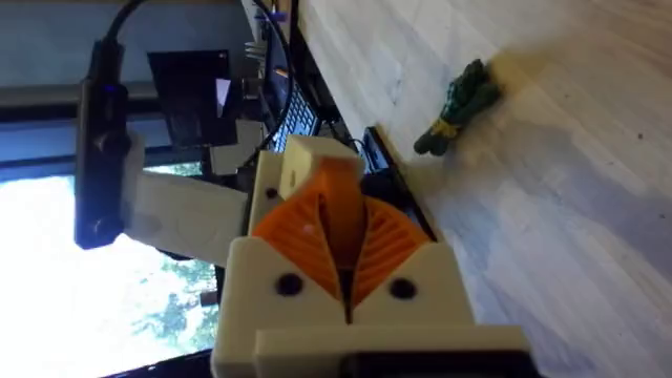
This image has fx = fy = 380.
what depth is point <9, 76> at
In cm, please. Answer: Approximately 251.9 cm.
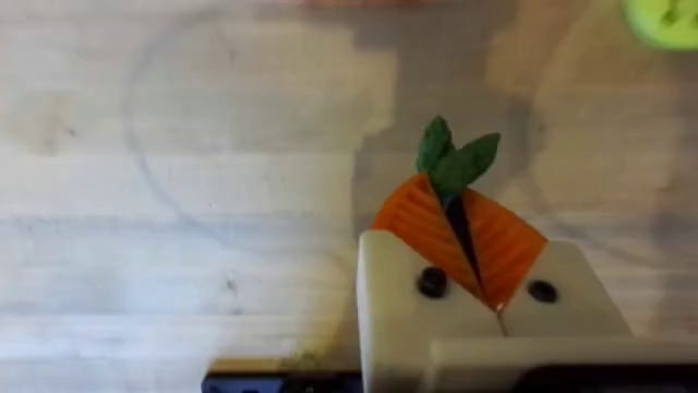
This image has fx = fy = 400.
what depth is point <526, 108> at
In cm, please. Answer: Approximately 28.5 cm.
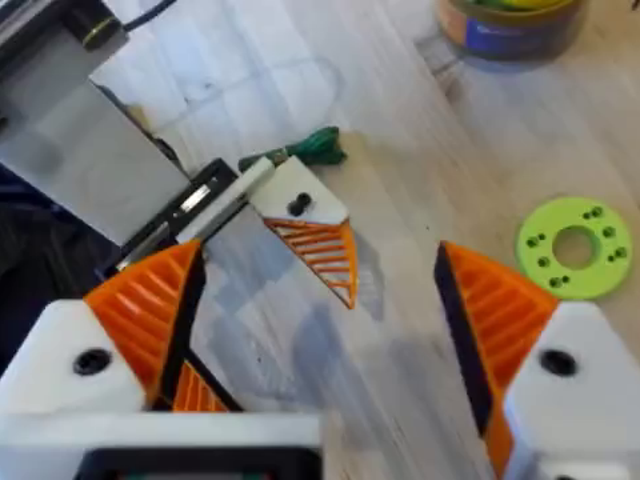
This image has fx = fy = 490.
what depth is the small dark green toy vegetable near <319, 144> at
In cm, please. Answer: Approximately 45.1 cm.
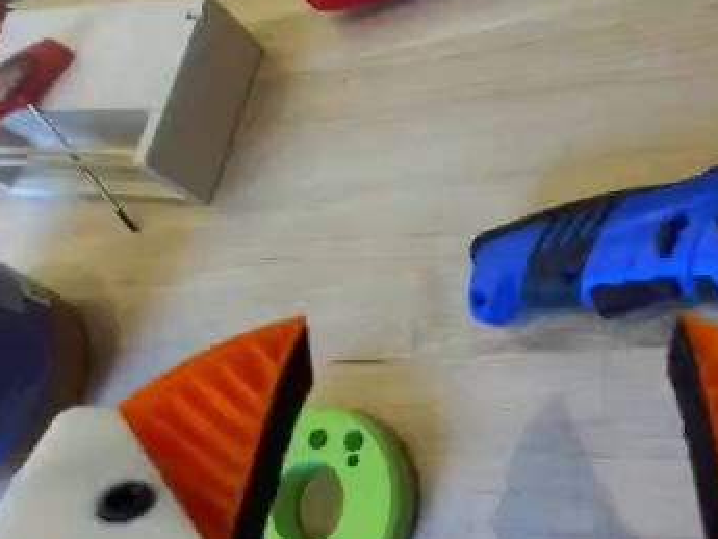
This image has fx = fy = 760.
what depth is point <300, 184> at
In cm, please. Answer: Approximately 44.3 cm.
